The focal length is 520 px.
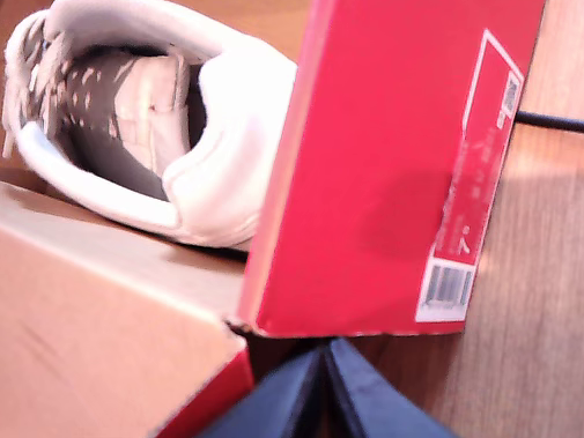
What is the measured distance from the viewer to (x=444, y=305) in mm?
164

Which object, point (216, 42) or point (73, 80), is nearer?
point (216, 42)

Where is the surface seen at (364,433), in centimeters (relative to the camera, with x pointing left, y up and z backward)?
(-1.1, -3.4, -8.1)

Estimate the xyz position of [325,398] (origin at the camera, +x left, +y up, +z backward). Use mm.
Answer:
(-8, -41, -118)

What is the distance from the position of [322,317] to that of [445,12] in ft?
0.266

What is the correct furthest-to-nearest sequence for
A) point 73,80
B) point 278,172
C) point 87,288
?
point 73,80 → point 87,288 → point 278,172

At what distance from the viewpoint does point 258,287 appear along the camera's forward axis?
0.098 m

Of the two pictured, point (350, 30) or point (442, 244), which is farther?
point (442, 244)

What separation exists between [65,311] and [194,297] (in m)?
0.064

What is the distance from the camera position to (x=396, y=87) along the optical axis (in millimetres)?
119

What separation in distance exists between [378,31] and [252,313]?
0.211ft

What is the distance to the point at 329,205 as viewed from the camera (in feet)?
0.351

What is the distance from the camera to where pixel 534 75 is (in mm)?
189

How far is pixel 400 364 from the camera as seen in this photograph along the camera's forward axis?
199mm

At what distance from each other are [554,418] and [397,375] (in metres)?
0.056

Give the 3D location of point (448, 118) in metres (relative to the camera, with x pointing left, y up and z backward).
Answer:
(-0.042, 0.027, -0.141)

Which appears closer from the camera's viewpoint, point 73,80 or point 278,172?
point 278,172

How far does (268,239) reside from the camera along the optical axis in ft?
0.324

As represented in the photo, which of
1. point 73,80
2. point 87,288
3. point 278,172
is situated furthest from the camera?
point 73,80

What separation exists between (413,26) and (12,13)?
32.3 cm

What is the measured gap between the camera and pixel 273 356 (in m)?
0.107

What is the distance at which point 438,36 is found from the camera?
5.11 inches

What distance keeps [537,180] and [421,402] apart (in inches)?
3.57
